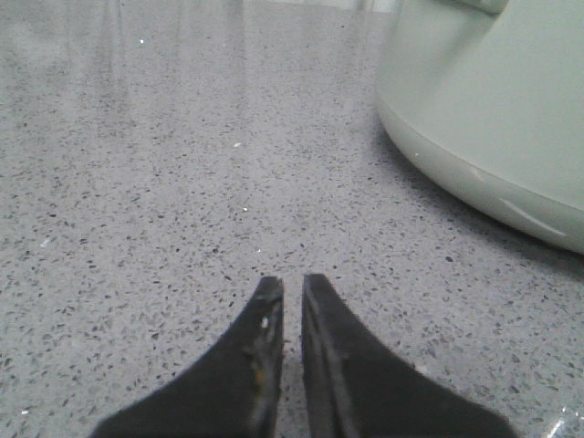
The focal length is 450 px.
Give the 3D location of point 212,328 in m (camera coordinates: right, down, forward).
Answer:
(-0.029, 0.046, 0.161)

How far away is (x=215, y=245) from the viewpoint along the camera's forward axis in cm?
19.7

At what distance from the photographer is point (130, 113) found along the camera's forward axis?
0.958ft

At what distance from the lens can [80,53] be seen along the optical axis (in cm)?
37.2

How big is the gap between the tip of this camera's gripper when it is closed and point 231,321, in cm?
5.4

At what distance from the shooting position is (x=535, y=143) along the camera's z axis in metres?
0.175

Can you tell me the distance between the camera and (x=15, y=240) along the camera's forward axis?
0.188m

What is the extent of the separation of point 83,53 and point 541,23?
34.0 centimetres

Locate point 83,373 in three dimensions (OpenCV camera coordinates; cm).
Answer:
(-6.6, 5.4, 14.3)

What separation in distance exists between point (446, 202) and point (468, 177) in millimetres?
43

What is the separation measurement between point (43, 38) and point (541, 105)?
394 mm

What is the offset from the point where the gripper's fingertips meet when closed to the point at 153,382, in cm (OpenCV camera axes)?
(-4.3, 2.4, 2.6)

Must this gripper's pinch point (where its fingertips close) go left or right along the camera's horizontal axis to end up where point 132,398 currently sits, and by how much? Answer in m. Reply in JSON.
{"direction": "left", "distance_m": 0.048}

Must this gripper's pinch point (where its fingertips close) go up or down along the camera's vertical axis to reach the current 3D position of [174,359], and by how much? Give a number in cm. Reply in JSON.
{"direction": "down", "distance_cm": 1.9}

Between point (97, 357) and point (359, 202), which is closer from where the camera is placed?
point (97, 357)

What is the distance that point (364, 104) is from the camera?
0.345 metres

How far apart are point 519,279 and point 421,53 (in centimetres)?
11.1

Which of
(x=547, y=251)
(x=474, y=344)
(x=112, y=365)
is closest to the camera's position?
(x=112, y=365)

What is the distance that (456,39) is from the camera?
190 millimetres

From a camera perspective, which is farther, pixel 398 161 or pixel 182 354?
pixel 398 161

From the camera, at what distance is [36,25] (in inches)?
16.54

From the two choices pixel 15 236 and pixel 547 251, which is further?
pixel 547 251

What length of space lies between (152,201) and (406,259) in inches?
4.83

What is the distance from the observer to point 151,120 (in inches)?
11.29

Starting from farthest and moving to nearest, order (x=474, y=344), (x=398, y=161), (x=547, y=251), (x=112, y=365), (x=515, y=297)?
(x=398, y=161), (x=547, y=251), (x=515, y=297), (x=474, y=344), (x=112, y=365)

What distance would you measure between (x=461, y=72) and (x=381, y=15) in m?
0.453

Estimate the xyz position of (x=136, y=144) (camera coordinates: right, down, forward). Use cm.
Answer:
(-9.0, -3.2, 26.0)
